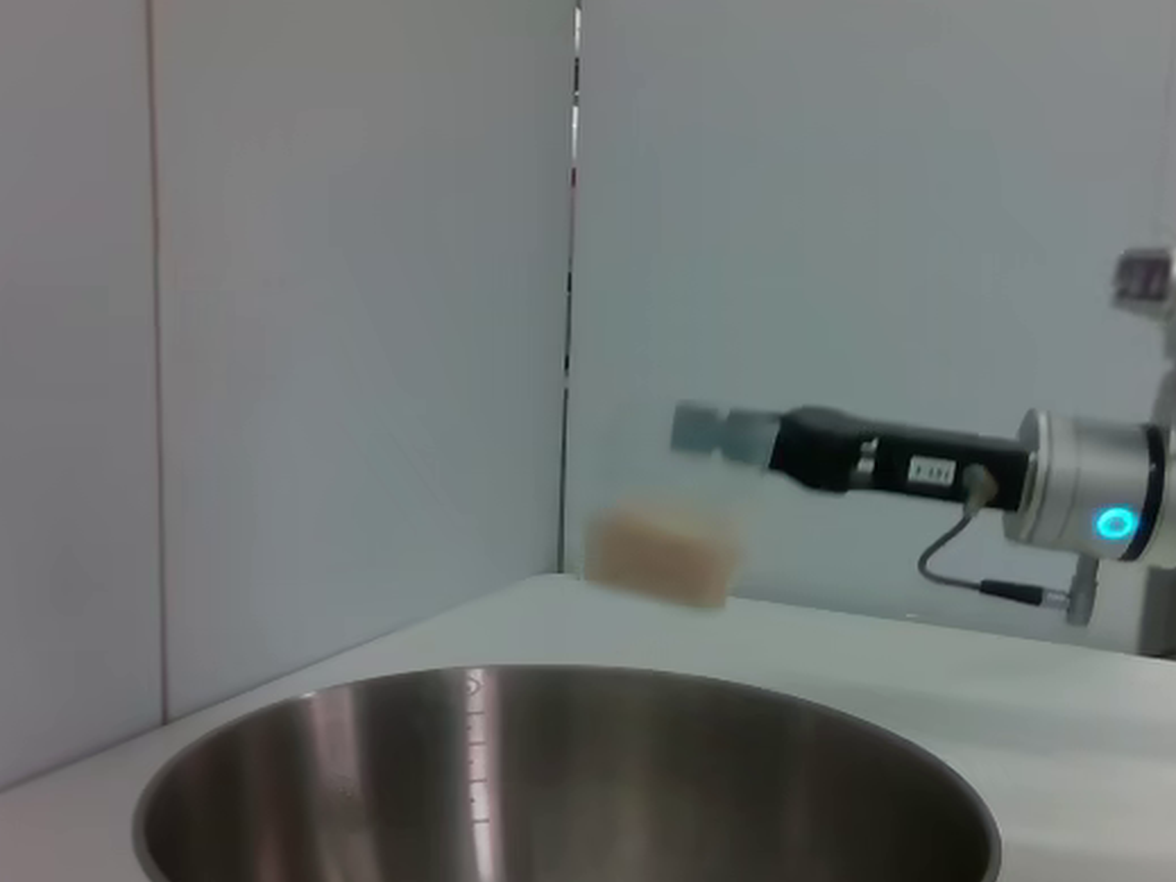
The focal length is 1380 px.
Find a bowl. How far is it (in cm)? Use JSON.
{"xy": [483, 858], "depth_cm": 46.1}
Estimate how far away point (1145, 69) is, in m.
0.843
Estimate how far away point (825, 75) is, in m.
0.930
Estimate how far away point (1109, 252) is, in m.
0.864
